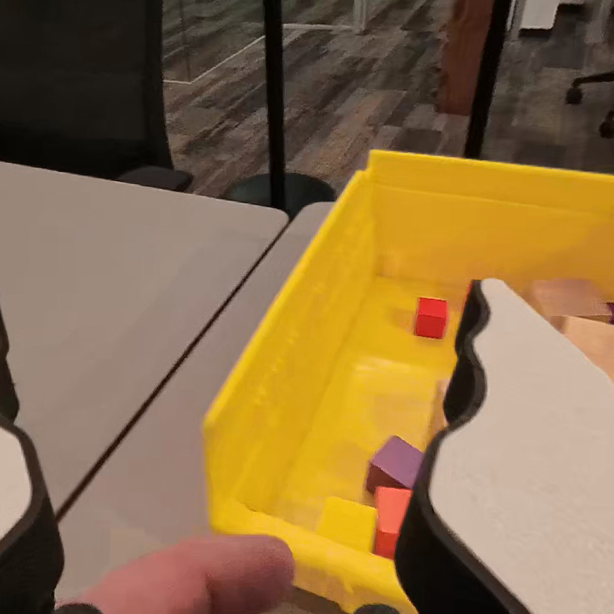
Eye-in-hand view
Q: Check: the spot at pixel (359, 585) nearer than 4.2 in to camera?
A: No
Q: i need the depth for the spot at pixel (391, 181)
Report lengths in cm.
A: 43.5
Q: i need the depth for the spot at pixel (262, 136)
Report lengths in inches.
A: 98.5
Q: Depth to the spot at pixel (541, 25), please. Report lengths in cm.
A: 355.6
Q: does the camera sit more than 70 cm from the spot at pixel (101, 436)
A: No
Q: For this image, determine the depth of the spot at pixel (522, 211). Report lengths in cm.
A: 41.9
